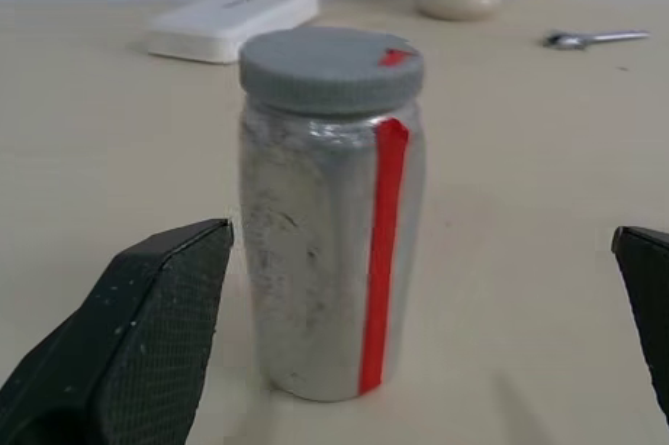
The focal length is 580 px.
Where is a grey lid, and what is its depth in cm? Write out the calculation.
Pixel: (331, 68)
Edges: (240, 72), (423, 72)
Size in the image = 423 − 240 = 183 px
Real size ≈ 4.6 cm
Depth = focal length × real size ÷ size in the image = 580 × 4.6 ÷ 183 = 14.6 cm
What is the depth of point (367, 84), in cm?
13.7
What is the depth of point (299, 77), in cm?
13.6
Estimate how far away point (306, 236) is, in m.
0.15
